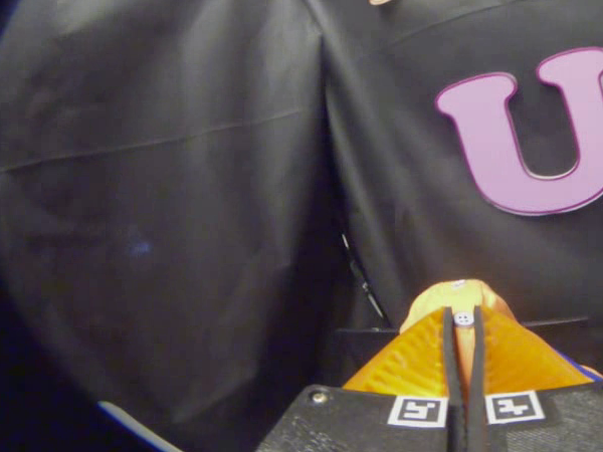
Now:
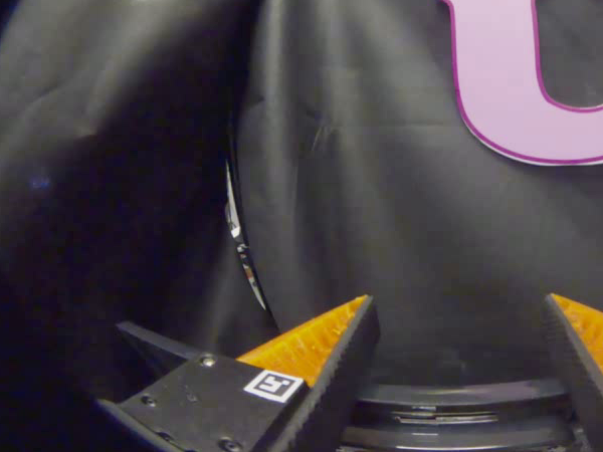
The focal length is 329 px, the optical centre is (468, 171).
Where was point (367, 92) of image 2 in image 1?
[419, 184]
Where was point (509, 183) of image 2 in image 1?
[519, 229]
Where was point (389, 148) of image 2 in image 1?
[441, 216]
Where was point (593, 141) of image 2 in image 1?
[565, 197]
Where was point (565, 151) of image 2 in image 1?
[548, 205]
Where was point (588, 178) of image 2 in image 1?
[569, 218]
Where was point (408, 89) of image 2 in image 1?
[443, 180]
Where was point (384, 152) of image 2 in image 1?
[439, 219]
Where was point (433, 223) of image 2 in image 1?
[477, 256]
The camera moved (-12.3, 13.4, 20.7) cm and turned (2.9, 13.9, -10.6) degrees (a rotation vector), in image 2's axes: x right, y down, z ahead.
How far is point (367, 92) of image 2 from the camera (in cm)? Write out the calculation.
In image 1: (419, 184)
Lens distortion: too large to triangulate
Depth ≈ 36.6 cm
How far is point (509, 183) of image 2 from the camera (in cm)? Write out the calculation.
In image 1: (519, 229)
Lens distortion: too large to triangulate
Depth ≈ 36.8 cm
